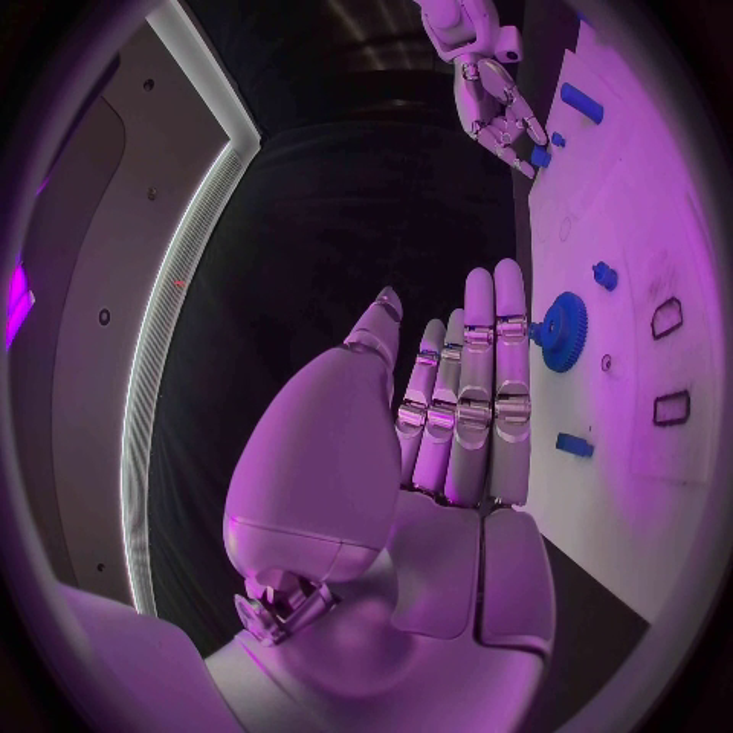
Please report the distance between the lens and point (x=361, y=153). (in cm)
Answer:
The camera is 68.7 cm from point (x=361, y=153).
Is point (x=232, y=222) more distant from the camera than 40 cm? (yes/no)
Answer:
yes
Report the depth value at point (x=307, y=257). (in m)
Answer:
Close to 0.664 m.
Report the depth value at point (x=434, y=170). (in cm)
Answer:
60.3 cm or so.
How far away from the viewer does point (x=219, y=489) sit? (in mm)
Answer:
Point (x=219, y=489) sits about 627 mm away.
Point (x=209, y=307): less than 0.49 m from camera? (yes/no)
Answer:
no
